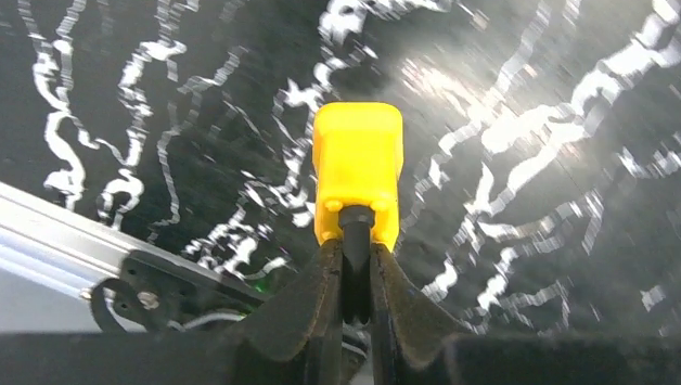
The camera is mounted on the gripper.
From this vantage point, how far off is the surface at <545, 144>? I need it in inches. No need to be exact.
10 in
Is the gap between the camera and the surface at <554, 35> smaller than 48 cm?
yes
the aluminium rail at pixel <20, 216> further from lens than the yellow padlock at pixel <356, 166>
yes
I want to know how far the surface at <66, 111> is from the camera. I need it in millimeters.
294 mm
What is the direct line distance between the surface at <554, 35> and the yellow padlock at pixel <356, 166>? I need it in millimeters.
152 mm
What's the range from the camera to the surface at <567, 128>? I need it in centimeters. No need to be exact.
25 cm
